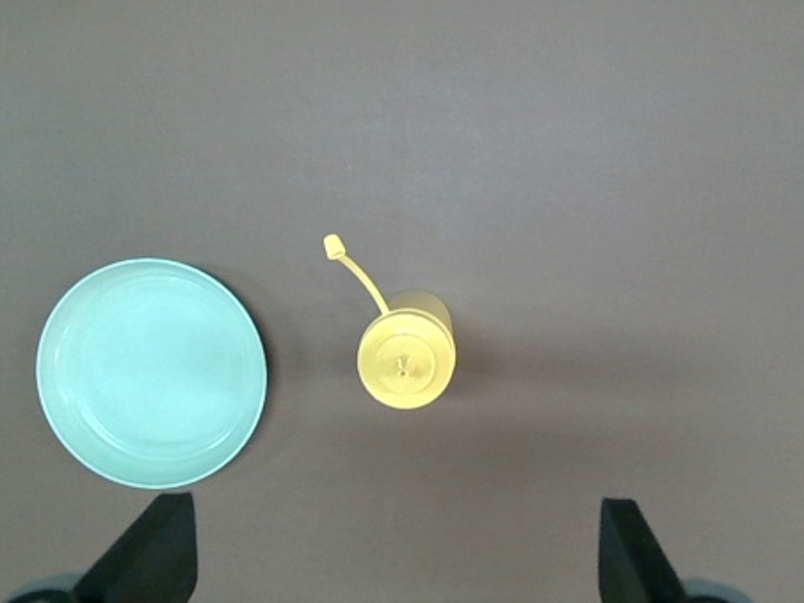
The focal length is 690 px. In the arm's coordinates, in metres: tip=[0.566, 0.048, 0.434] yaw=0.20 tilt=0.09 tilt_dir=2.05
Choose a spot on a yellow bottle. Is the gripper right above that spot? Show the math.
Yellow bottle: pixel (406, 351)
Going straight down, the gripper lands at: (439, 348)
Offset right in the image: about -0.021 m
Offset up in the image: about -0.001 m
Image right, in the arm's axes = (cos(yaw), sin(yaw)) = (cos(0.20), sin(0.20)) = (0.980, 0.199)
Image up, in the arm's axes = (-sin(yaw), cos(yaw)) = (-0.199, 0.980)
Move = offset right * image right + offset up * image up = -0.021 * (0.980, 0.199) + (-0.001) * (-0.199, 0.980) = (-0.020, -0.005) m
New position = tip + move = (0.566, 0.048) + (-0.020, -0.005) = (0.546, 0.043) m
Distance to move = sqrt((-0.020)^2 + (-0.005)^2) = 0.021 m
Lined up (within 0.02 m)? 0.021 >= 0.02, so no
